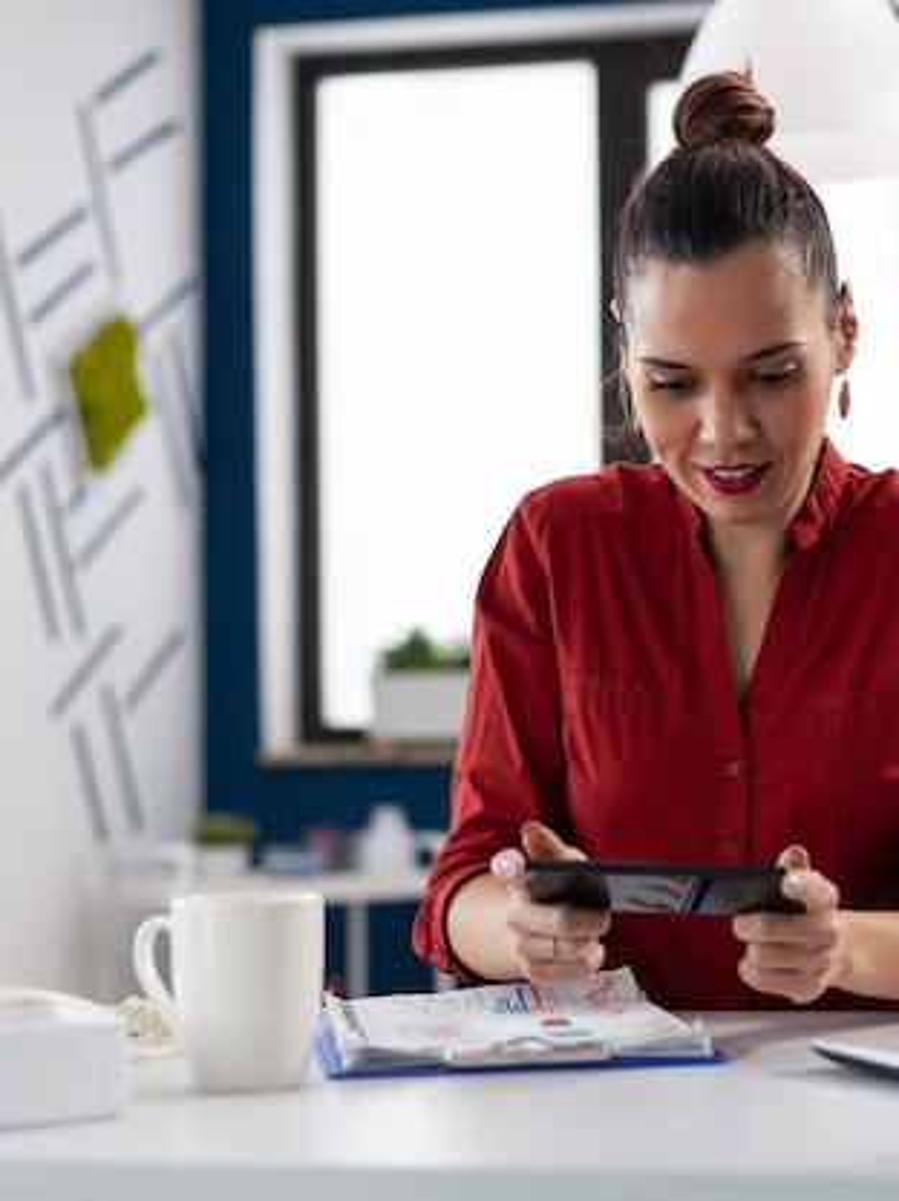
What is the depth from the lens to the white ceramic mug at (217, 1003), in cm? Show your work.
Edge pixels: (229, 891), (229, 1092)
Real size across the view ≈ 9.9 cm
Apparent size = 1092 - 891 = 201 px
Focal length ≈ 2260 px
Depth = focal length × real size / apparent size = 2260 × 9.9 / 201 = 111.3 cm
